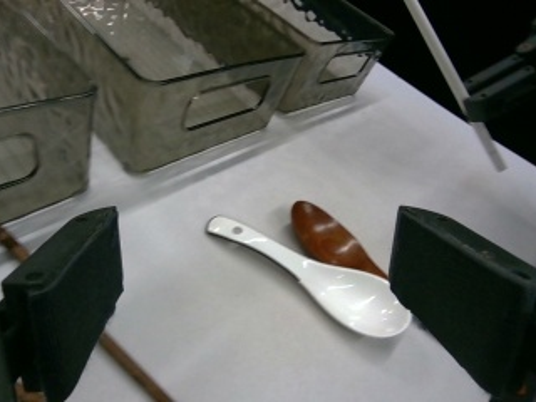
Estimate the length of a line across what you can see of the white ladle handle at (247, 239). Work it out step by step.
Actual size ≈ 6.5 cm
Endpoints: (211, 221), (302, 267)
Size in the image = sqrt((302 - 211)^2 + (267 - 221)^2) = 102 px
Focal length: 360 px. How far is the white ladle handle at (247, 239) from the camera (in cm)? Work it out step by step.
Distance from the camera = focal length * actual size / size in the image = 360 * 6.5 / 102 = 22.9 cm
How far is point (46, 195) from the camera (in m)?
0.208
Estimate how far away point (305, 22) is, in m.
0.465
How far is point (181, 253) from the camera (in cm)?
22.4
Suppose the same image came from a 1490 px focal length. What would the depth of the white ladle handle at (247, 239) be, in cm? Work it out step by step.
Distance from the camera = focal length * actual size / size in the image = 1490 * 6.5 / 102 = 95.0 cm
